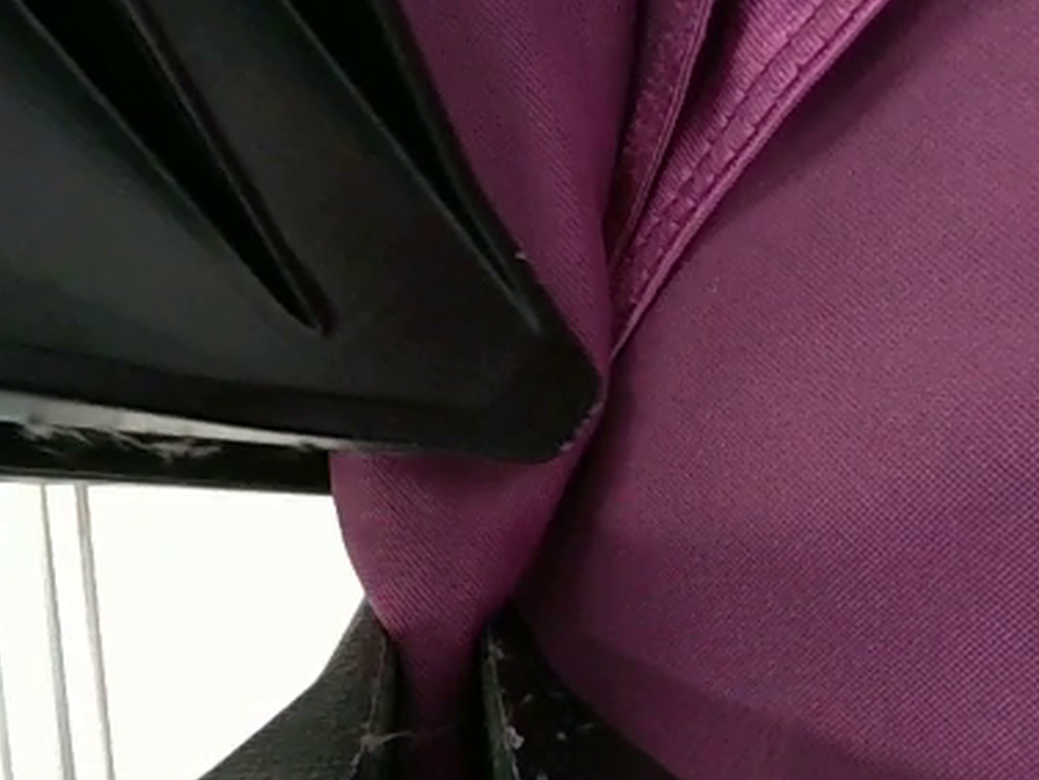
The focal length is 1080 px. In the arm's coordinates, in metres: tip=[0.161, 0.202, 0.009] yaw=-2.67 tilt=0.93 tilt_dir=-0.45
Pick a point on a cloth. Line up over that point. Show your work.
Cloth: at (905, 141)
Spot straight below the gripper: (459, 625)
Gap right in the picture ≈ 0.057 m
Gap up in the picture ≈ 0.061 m
Picture right, in the arm's axes = (cos(yaw), sin(yaw)) = (cos(-2.67), sin(-2.67)) = (-0.891, -0.454)
Picture up, in the arm's axes = (-sin(yaw), cos(yaw)) = (0.454, -0.891)
Move = gap right × picture right + gap up × picture up = 0.057 × (-0.891, -0.454) + 0.061 × (0.454, -0.891) = (-0.023, -0.080) m
Target = tip + move = (0.161, 0.202) + (-0.023, -0.080) = (0.138, 0.122) m
Distance to move = √((-0.023)² + (-0.080)²) = 0.083 m
Lined up to begin with (within 0.02 m)? 0.083 ≥ 0.02, so no
